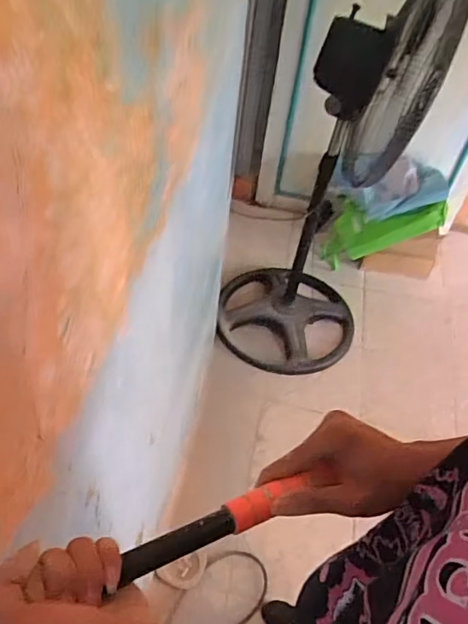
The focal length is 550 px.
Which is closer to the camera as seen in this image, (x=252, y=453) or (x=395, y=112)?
(x=395, y=112)

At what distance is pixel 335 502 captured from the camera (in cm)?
38.1

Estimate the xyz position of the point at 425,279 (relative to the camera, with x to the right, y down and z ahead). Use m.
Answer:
(0.765, -0.119, 2.280)

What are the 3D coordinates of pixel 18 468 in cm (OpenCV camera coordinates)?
(-15.2, 11.0, 37.1)

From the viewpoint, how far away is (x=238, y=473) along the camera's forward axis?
157.2 centimetres

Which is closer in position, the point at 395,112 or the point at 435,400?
the point at 395,112

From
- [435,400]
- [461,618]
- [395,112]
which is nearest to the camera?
[461,618]

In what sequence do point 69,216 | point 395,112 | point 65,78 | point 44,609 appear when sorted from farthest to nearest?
1. point 395,112
2. point 69,216
3. point 65,78
4. point 44,609

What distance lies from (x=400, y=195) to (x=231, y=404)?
99.4 centimetres

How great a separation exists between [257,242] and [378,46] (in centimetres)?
99.2

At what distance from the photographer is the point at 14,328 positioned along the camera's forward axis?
0.324 metres

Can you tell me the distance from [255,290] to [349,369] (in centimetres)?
46.7

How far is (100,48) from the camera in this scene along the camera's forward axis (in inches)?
15.25

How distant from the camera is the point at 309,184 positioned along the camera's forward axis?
263.0 cm

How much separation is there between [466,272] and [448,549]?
2.296m

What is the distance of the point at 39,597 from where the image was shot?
0.934ft

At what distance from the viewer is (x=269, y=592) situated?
130.6 centimetres

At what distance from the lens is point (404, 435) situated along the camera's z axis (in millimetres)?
1798

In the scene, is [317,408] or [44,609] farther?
[317,408]

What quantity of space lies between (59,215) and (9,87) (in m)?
0.100

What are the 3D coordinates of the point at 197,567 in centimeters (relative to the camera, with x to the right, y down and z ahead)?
(-9.1, 64.6, 131.8)

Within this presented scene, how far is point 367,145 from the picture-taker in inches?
60.66

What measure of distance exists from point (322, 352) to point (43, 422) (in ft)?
5.240
